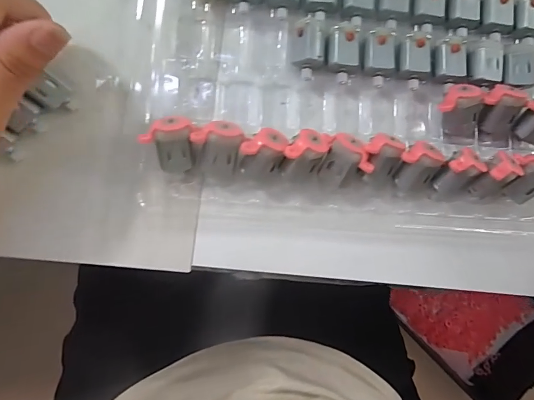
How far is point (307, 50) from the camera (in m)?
0.205
